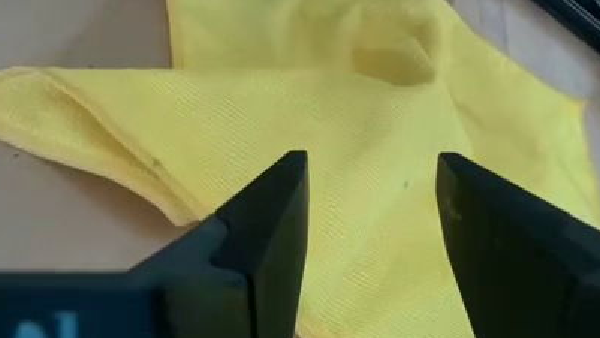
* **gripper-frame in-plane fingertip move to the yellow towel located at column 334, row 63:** left by 0.1 inches, down by 1.0 inches
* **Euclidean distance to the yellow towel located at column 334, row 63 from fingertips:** 7.0 inches
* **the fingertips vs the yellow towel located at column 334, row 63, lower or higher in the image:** lower
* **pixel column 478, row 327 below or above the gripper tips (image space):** below
